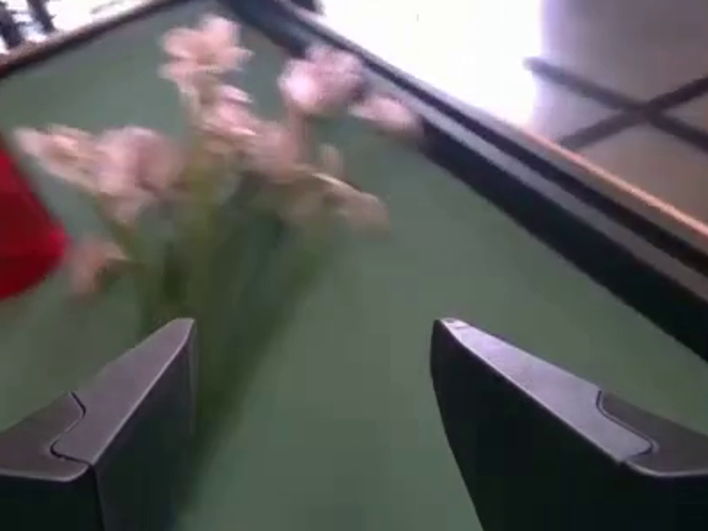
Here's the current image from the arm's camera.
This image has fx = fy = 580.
(1) In terms of distance from the camera, does the spot at (155,453) exceed the pale pink-white flower spray at (240,132)? (Y/N)
Solution: N
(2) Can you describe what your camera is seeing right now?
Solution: Blurry pale pink flowers with green stems lie on a green surface with a dark raised edge, with part of a red object at the left and two dark gripper fingers in front.
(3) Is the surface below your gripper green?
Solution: Yes, it's green.
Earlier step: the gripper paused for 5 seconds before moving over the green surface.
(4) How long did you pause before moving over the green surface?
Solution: 5 seconds
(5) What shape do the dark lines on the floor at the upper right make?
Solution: A cross or X shape
